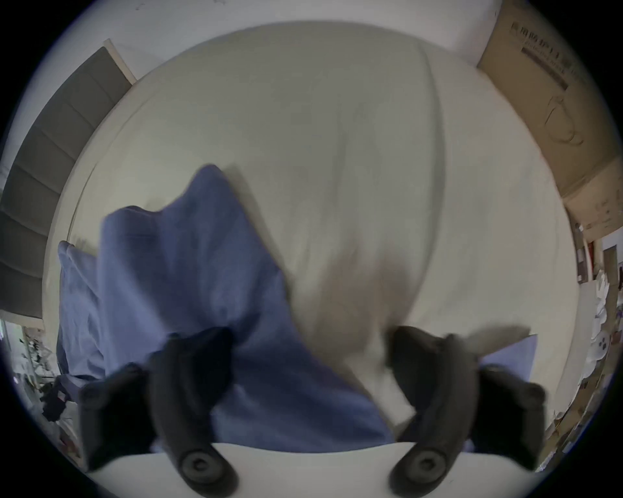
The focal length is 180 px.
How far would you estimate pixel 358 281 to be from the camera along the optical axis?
0.289ft

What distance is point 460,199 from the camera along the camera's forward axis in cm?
9.6

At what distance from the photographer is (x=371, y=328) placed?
0.272ft

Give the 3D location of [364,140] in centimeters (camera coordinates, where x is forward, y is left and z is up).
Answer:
(10.6, -3.5, 7.2)

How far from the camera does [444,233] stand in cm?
9.1

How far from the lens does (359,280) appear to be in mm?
88

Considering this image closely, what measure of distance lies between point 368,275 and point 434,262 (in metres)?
0.04

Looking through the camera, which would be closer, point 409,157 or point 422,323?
point 422,323

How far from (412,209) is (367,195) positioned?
0.091 feet

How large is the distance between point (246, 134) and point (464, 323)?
0.19 m

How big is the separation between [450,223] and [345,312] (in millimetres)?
84

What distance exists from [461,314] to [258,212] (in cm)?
13.4

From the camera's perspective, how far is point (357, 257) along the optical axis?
9.0 centimetres

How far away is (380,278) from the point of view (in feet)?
0.29

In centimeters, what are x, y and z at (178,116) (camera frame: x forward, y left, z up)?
(13.0, 14.3, 14.3)

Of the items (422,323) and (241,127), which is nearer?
(422,323)

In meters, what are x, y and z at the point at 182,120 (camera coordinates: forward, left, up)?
(0.126, 0.131, 0.131)

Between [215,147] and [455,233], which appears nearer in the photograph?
[455,233]

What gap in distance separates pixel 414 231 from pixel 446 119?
0.13 metres

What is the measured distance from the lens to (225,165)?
0.349ft

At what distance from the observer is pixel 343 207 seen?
9.6 cm
